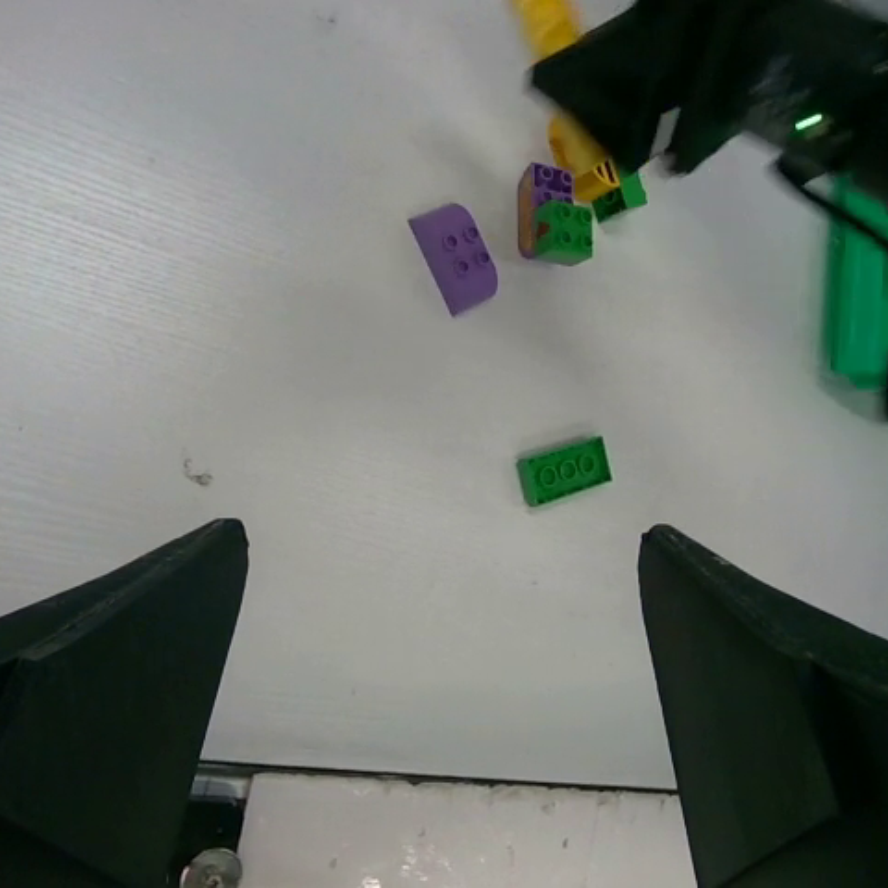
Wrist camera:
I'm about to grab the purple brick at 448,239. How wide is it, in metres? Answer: 0.04 metres
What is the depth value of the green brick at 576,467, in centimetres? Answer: 46 centimetres
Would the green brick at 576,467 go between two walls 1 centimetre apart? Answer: No
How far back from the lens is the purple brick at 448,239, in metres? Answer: 0.42 metres
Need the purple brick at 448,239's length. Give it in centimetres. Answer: 6 centimetres
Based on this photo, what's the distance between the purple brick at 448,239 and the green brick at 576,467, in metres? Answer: 0.16 metres
